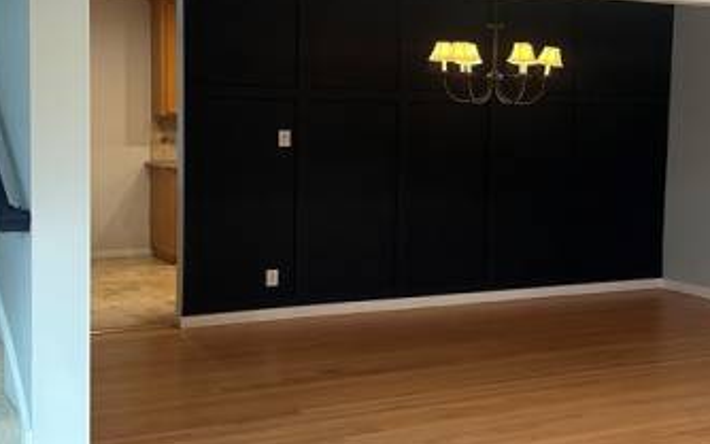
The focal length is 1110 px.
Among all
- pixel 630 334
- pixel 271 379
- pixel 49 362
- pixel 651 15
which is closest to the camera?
pixel 49 362

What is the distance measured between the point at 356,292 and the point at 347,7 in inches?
79.5

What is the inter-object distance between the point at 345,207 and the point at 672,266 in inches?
114

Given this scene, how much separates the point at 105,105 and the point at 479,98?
11.5 feet

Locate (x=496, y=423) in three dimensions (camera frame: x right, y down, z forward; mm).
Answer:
(688, 975, 5370)

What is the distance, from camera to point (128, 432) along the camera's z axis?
17.3 ft

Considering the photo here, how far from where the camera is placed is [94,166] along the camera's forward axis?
996 cm

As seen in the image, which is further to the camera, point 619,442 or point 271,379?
point 271,379

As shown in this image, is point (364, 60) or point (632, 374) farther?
point (364, 60)

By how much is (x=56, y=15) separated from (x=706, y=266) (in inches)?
241

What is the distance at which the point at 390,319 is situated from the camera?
308 inches

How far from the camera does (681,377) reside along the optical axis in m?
6.20

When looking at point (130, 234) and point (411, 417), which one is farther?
point (130, 234)

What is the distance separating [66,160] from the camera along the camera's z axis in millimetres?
3937

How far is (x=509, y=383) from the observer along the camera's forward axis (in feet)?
20.1

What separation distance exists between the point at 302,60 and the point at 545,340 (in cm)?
253

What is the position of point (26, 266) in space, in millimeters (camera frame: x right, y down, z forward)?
(-1114, 149, 4047)

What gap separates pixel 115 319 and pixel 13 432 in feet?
11.8

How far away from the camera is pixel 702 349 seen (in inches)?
271

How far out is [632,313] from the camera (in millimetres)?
8026

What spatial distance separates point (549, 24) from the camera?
8459mm

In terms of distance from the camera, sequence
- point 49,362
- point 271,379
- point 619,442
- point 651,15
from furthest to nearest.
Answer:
point 651,15 → point 271,379 → point 619,442 → point 49,362

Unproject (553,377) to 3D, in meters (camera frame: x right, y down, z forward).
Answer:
(1.13, 0.88, 6.24)
